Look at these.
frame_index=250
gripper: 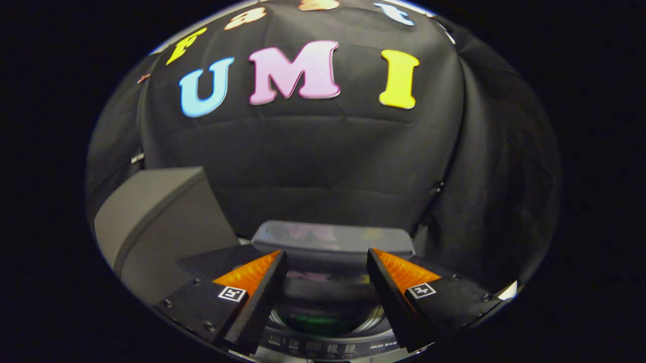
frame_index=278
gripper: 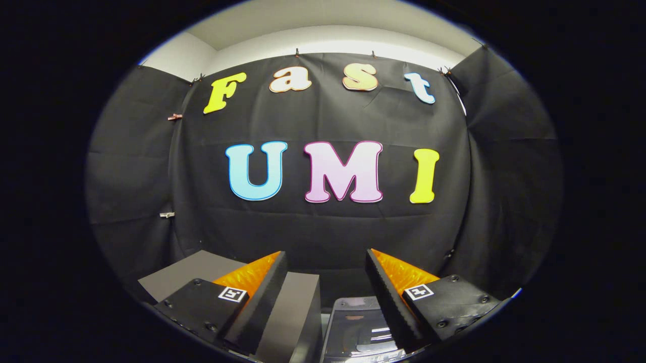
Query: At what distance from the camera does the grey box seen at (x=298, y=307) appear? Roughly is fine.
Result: 22 cm
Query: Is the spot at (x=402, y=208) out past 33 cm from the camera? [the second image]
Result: Yes
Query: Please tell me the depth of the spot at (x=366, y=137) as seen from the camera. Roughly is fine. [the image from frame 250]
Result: 62 cm
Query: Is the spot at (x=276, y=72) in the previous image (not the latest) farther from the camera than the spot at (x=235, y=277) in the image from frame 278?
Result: Yes
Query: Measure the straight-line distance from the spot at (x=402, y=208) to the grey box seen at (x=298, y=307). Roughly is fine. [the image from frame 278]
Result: 71 cm
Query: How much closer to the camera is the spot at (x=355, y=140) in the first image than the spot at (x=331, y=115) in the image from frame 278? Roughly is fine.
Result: 10 cm
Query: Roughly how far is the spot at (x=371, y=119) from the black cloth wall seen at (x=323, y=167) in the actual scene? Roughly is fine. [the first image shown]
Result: 30 cm
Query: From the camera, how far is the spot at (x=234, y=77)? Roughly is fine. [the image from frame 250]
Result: 45 cm
